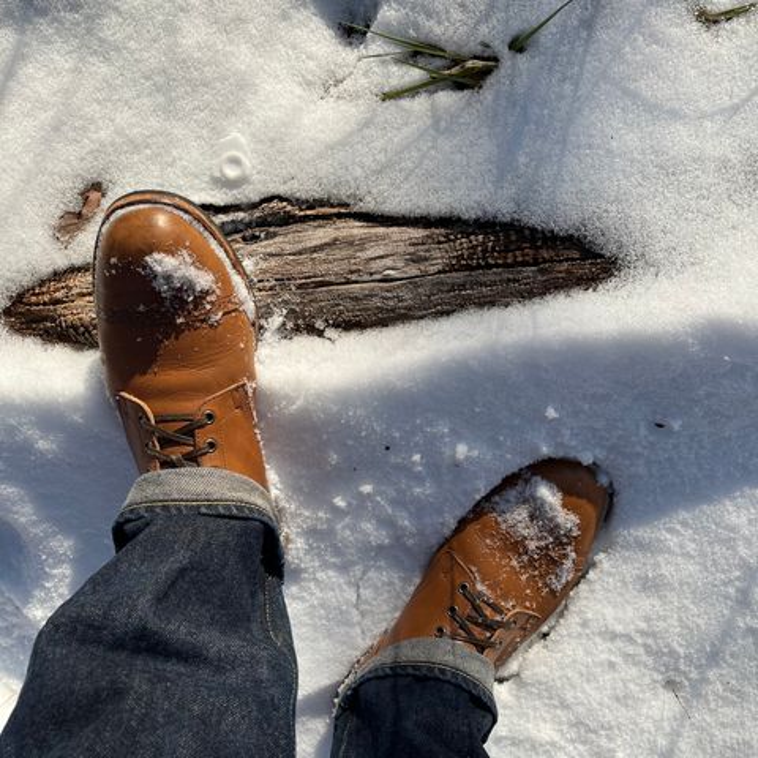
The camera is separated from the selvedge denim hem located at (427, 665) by 84.7 cm.
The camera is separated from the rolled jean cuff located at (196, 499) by 81.5 cm.
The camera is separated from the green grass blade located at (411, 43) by 85.1 cm.
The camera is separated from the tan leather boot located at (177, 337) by 85.8 cm.
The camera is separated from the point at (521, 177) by 84.8 cm.
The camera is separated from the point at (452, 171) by 85.5 cm.
